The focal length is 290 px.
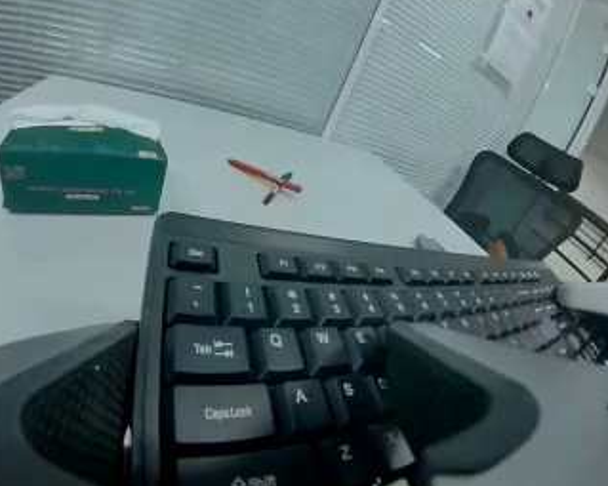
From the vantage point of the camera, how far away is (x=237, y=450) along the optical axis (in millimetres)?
78

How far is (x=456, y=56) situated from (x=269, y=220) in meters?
0.985

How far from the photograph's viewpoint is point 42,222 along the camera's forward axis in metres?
0.209

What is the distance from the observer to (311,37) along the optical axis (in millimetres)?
655

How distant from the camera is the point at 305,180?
53.7cm

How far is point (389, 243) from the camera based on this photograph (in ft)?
1.556

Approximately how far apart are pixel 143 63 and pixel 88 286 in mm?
627

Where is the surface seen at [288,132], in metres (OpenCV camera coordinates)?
(-0.038, -0.303, 0.748)

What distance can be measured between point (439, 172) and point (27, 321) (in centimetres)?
138.7

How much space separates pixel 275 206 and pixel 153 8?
0.569m

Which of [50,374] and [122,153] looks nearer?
[50,374]

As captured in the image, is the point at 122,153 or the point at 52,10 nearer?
the point at 122,153

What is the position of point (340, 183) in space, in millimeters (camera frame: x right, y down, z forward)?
(77, -122, 593)

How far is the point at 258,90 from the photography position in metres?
0.707

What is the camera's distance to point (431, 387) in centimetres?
7.8

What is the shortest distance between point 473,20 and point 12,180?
1283mm

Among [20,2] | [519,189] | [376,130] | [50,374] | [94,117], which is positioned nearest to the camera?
[50,374]

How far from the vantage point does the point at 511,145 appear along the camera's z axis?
1119 millimetres

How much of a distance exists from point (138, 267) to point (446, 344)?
242 mm

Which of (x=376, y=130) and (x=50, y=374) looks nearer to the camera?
(x=50, y=374)

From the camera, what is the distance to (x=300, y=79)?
72.8 cm

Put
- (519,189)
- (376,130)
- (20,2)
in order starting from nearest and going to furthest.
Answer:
(20,2)
(376,130)
(519,189)

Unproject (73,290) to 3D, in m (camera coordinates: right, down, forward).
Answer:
(-0.178, 0.045, 0.186)
